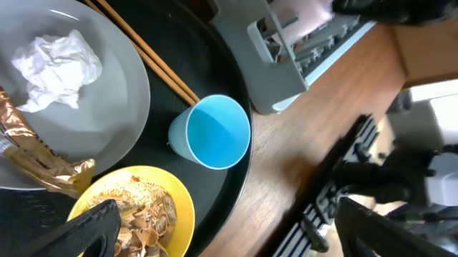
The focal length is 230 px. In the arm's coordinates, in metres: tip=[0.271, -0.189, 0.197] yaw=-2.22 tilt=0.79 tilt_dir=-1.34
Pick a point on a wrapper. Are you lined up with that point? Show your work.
Wrapper: pixel (64, 177)
Spot straight below the gripper: (135, 176)
Offset right in the picture ≈ -0.063 m
Offset up in the picture ≈ 0.002 m
Picture right, in the arm's axes = (cos(yaw), sin(yaw)) = (cos(-2.22), sin(-2.22)) = (-0.605, -0.797)
Picture up, in the arm's axes = (-sin(yaw), cos(yaw)) = (0.797, -0.605)
Move = offset right × picture right + offset up × picture up = -0.063 × (-0.605, -0.797) + 0.002 × (0.797, -0.605) = (0.040, 0.049) m
New position = tip + move = (0.271, -0.189) + (0.040, 0.049) = (0.311, -0.140) m
Length of the move = √(0.040² + 0.049²) = 0.063 m
Lined up (within 0.02 m)? 0.063 ≥ 0.02, so no
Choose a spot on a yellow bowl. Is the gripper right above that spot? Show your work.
Yellow bowl: pixel (154, 175)
Spot straight below the gripper: (135, 176)
Offset right in the picture ≈ 0.019 m
Offset up in the picture ≈ 0.002 m
Picture right, in the arm's axes = (cos(yaw), sin(yaw)) = (cos(-2.22), sin(-2.22)) = (-0.605, -0.797)
Picture up, in the arm's axes = (-sin(yaw), cos(yaw)) = (0.797, -0.605)
Move = offset right × picture right + offset up × picture up = 0.019 × (-0.605, -0.797) + 0.002 × (0.797, -0.605) = (-0.010, -0.016) m
New position = tip + move = (0.271, -0.189) + (-0.010, -0.016) = (0.261, -0.205) m
Length of the move = √((-0.010)² + (-0.016)²) = 0.019 m
Lined up (within 0.02 m)? 0.019 < 0.02, so yes
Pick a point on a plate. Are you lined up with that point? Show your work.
Plate: pixel (94, 131)
Spot straight below the gripper: (135, 176)
Offset right in the picture ≈ -0.041 m
Offset up in the picture ≈ 0.048 m
Picture right, in the arm's axes = (cos(yaw), sin(yaw)) = (cos(-2.22), sin(-2.22)) = (-0.605, -0.797)
Picture up, in the arm's axes = (-sin(yaw), cos(yaw)) = (0.797, -0.605)
Move = offset right × picture right + offset up × picture up = -0.041 × (-0.605, -0.797) + 0.048 × (0.797, -0.605) = (0.063, 0.004) m
New position = tip + move = (0.271, -0.189) + (0.063, 0.004) = (0.334, -0.185) m
Length of the move = √(0.063² + 0.004²) = 0.063 m
Lined up (within 0.02 m)? 0.063 ≥ 0.02, so no
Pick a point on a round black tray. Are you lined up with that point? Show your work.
Round black tray: pixel (188, 43)
Spot straight below the gripper: (135, 176)
Offset right in the picture ≈ 0.065 m
Offset up in the picture ≈ 0.180 m
Picture right, in the arm's axes = (cos(yaw), sin(yaw)) = (cos(-2.22), sin(-2.22)) = (-0.605, -0.797)
Picture up, in the arm's axes = (-sin(yaw), cos(yaw)) = (0.797, -0.605)
Move = offset right × picture right + offset up × picture up = 0.065 × (-0.605, -0.797) + 0.180 × (0.797, -0.605) = (0.104, -0.161) m
New position = tip + move = (0.271, -0.189) + (0.104, -0.161) = (0.375, -0.350) m
Length of the move = √(0.104² + (-0.161)²) = 0.192 m
Lined up (within 0.02 m)? 0.192 ≥ 0.02, so no
